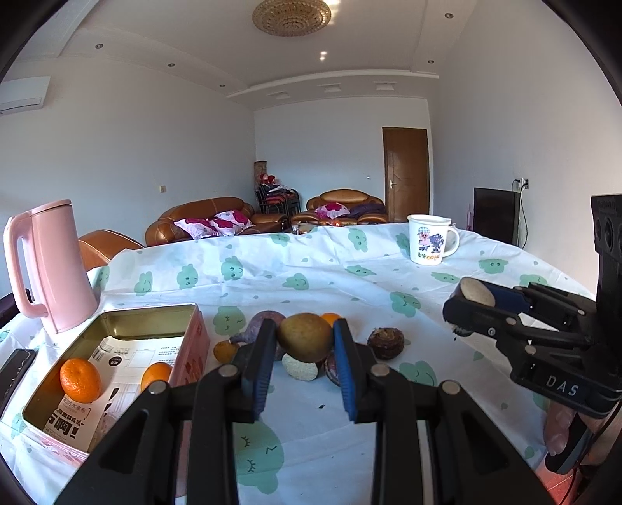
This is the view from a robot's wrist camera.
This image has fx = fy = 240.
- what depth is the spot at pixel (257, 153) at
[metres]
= 4.522
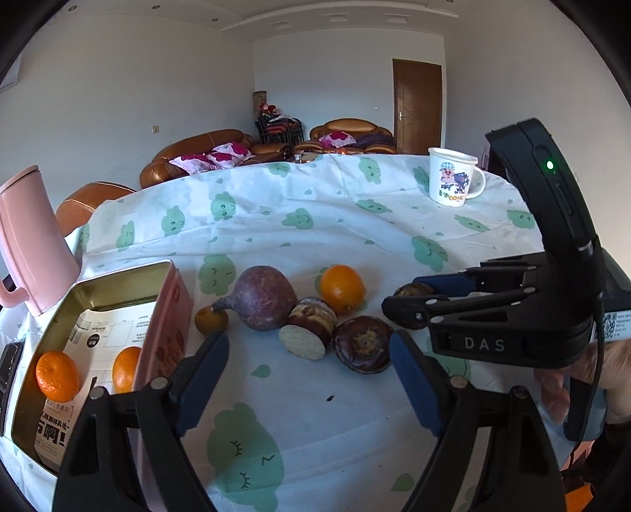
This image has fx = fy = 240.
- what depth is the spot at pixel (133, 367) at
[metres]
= 0.117
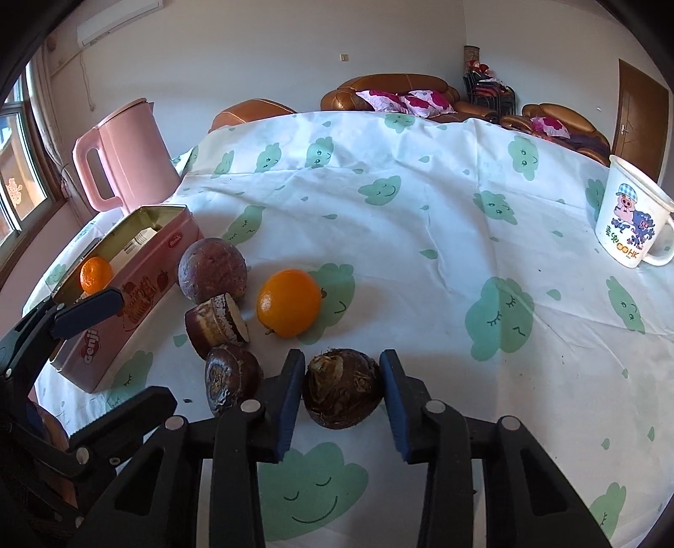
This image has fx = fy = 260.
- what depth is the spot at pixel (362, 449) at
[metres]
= 0.104
